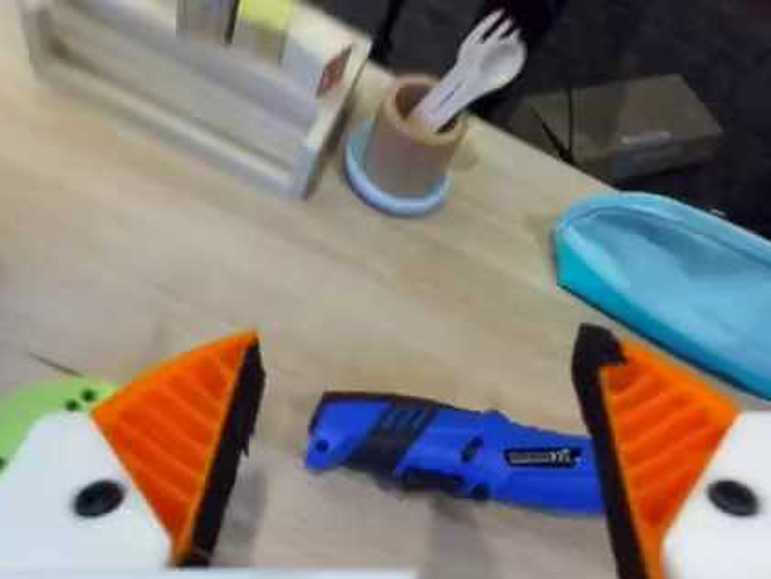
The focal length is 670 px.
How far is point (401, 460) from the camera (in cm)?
36.1
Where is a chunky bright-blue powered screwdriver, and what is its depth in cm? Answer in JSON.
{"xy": [451, 449], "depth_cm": 36.7}
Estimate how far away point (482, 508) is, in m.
0.40
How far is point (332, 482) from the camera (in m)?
0.38
